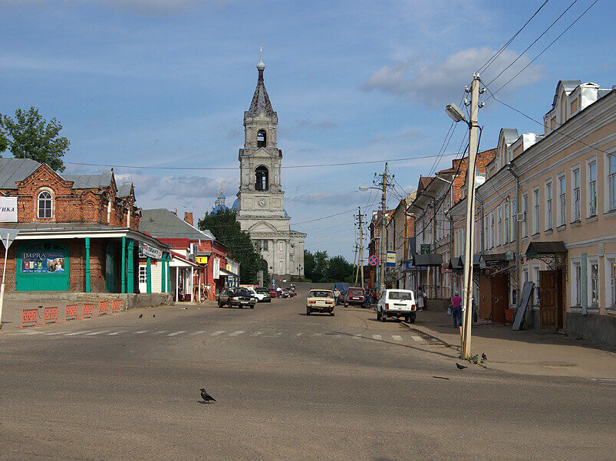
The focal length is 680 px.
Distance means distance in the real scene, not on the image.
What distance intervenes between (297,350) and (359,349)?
1978 millimetres

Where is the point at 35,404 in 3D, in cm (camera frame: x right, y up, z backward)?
(-375, -240, -941)

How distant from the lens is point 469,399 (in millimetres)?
10726

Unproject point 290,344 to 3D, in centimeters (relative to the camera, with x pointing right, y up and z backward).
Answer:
(-53, -342, -2033)

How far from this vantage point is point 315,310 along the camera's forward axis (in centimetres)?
4197

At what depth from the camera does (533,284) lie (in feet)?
87.9

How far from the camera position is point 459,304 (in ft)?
96.2

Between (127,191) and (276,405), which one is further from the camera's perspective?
(127,191)

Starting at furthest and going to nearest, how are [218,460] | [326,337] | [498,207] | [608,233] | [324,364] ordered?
[498,207]
[326,337]
[608,233]
[324,364]
[218,460]

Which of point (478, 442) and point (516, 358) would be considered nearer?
point (478, 442)

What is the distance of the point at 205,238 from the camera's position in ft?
253

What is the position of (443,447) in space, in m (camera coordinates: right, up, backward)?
(1.49, -2.38, -7.46)

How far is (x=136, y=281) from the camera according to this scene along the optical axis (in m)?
50.1

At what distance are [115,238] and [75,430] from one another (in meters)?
36.9

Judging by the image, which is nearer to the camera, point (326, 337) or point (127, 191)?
point (326, 337)

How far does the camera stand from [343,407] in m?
9.67

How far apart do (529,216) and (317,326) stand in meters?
10.1

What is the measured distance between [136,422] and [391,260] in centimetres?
5359

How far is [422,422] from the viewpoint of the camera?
28.7ft

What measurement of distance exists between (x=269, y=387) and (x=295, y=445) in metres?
4.06

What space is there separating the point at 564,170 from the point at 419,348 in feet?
26.6

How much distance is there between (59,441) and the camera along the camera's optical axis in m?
7.41

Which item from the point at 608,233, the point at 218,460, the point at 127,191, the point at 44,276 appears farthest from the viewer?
the point at 127,191
